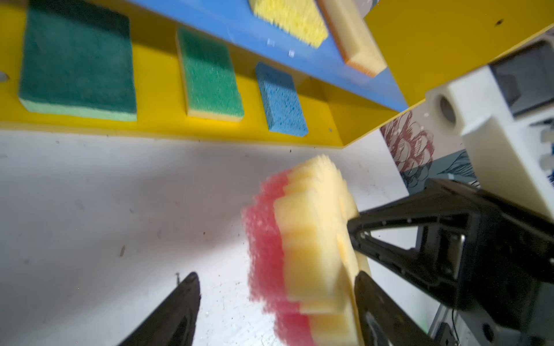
Q1. Estimate how far the blue sponge sits to the left or right of the gripper tips. I need it in millimetres. Roughly is fine.
A1. 7 millimetres to the right.

Q2. Is the blue board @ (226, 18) within a radius of 90 millimetres around the gripper fingertips? Reply YES or NO.
A2. NO.

Q3. What's the approach distance from the fingertips to the blue sponge in millimetres? Roughly is fine.
A3. About 281 millimetres.

